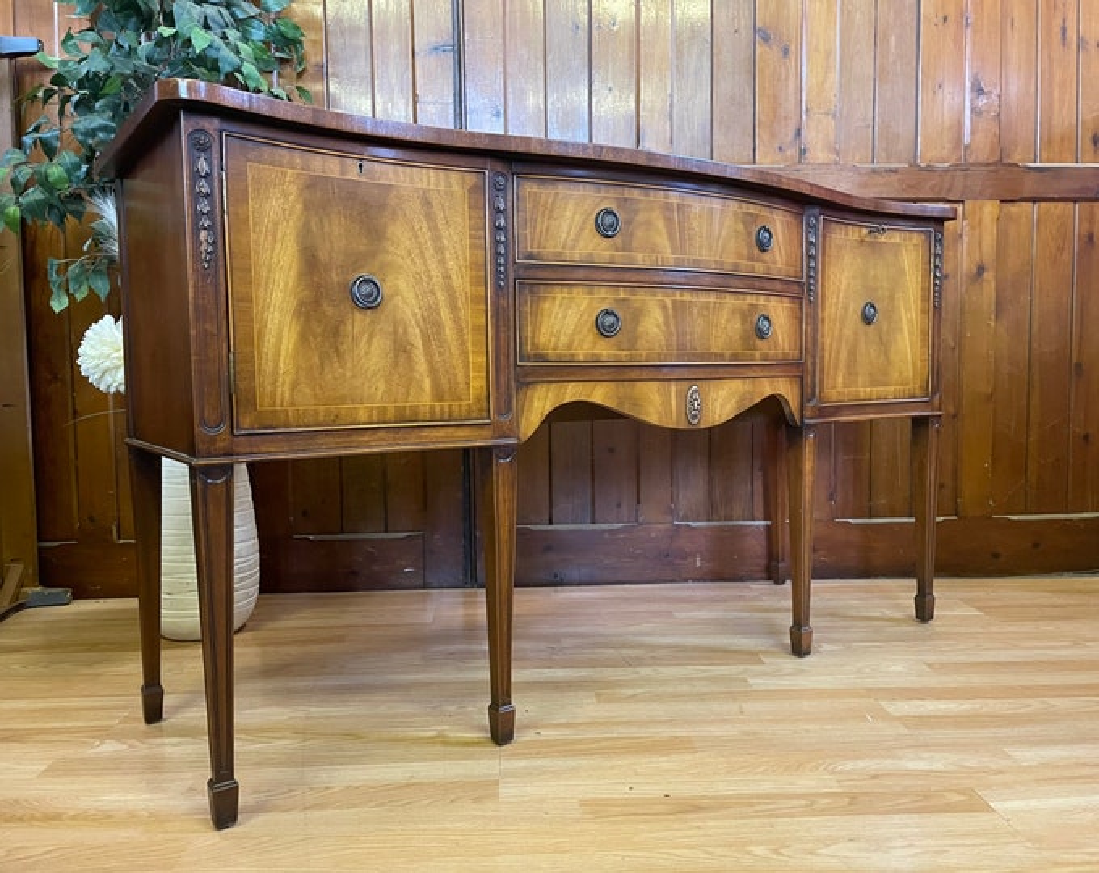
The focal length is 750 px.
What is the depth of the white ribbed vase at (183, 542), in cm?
160.7
